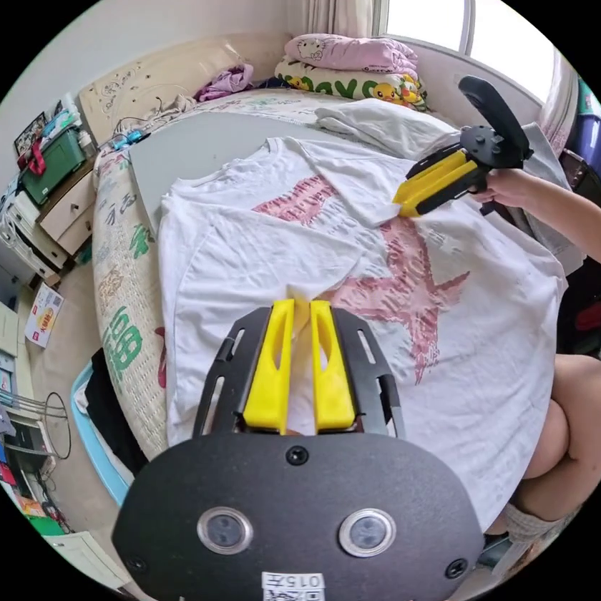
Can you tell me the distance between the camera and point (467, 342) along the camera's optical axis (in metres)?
0.174

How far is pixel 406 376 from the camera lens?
16.1 centimetres

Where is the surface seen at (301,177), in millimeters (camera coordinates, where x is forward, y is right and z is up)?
(326, 2, 224)

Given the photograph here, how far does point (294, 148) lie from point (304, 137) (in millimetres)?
98

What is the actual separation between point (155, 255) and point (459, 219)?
1.733 ft

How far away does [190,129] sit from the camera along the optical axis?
1.958 feet

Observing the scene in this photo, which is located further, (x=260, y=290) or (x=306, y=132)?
(x=306, y=132)

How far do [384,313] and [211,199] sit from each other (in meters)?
0.334

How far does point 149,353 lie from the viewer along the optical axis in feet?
0.669

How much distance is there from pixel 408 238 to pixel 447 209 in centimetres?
14.1

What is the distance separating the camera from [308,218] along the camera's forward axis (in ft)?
0.879

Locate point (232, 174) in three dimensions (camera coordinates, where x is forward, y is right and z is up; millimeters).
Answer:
(348, -141, 257)

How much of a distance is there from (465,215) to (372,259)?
0.247 metres

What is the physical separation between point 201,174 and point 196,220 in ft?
0.577

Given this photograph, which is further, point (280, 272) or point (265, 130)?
point (265, 130)

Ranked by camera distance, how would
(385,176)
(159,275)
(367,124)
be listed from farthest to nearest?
(367,124) → (385,176) → (159,275)

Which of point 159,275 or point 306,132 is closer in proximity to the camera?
point 159,275

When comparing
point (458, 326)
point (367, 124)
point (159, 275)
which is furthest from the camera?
point (367, 124)

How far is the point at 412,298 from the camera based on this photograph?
199 millimetres

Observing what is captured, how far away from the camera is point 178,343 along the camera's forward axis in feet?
0.626

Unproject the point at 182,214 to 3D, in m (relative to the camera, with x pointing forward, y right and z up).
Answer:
(0.297, -0.207, 0.150)

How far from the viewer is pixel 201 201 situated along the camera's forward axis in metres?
0.311

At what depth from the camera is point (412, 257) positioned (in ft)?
0.739
